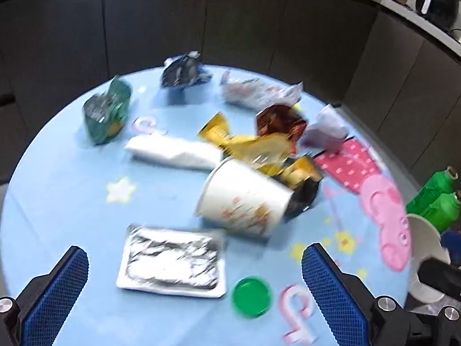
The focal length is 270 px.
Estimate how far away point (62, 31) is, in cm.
63.9
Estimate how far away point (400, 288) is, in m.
0.235
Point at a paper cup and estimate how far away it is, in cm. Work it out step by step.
Location: (239, 198)
Edge pixels: (205, 181), (282, 218)
Span in the image = √((282 - 205)² + (218 - 181)²) = 85 px
Physical span ≈ 8.2 cm
Depth = focal length · physical span / span in the image = 270 · 8.2 / 85 = 26.0 cm
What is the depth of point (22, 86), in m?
0.701
